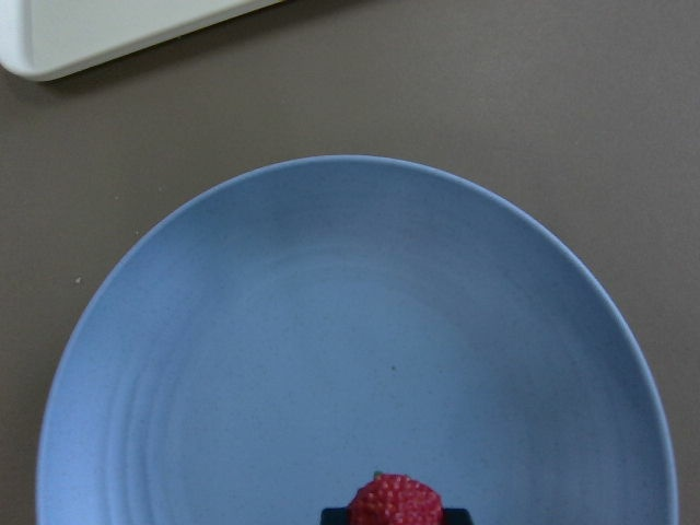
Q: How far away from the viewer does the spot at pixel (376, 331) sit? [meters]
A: 0.206m.
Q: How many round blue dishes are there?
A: There is one round blue dish.
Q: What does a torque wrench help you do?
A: It helps you tighten a bolt or nut to a set torque.
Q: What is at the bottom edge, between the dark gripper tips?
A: A bumpy red object, like a berry.
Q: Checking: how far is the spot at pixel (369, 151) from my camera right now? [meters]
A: Close to 0.233m.
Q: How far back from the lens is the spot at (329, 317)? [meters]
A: Approximately 0.211m.
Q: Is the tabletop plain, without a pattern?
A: Yes, it's plain.
